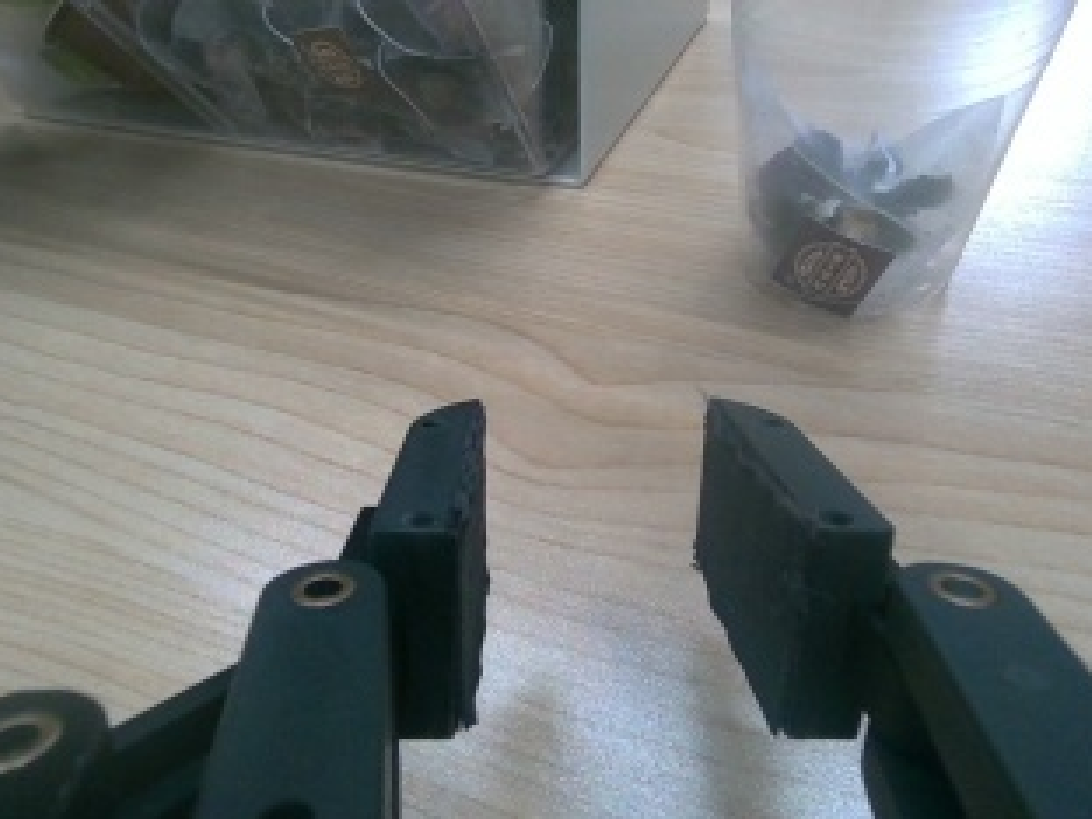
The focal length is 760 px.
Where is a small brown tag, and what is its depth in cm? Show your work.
Pixel: (827, 271)
Edge pixels: (787, 246), (868, 287)
Size in the image = √((868 − 787)² + (287 − 246)²) = 91 px
Physical size ≈ 1.9 cm
Distance = focal length × physical size ÷ size in the image = 760 × 1.9 ÷ 91 = 15.9 cm
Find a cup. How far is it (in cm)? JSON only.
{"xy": [883, 82], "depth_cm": 13.4}
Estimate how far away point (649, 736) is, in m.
0.12
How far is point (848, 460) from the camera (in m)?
0.14
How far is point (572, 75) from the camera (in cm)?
20.3
